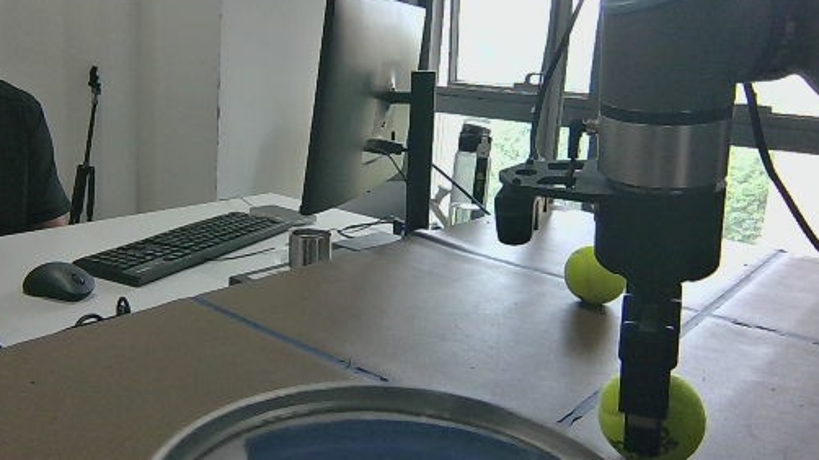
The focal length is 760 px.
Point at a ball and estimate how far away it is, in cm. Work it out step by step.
Position in the image: (591, 283)
Opposite edges: (569, 256), (613, 299)
Span in pixels = √((613 - 569)² + (299 - 256)²) = 62 px
True span ≈ 6.5 cm
Depth = focal length · true span / span in pixels = 760 · 6.5 / 62 = 79.7 cm
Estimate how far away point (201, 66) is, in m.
2.419
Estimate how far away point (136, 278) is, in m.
1.140
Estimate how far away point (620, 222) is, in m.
0.445
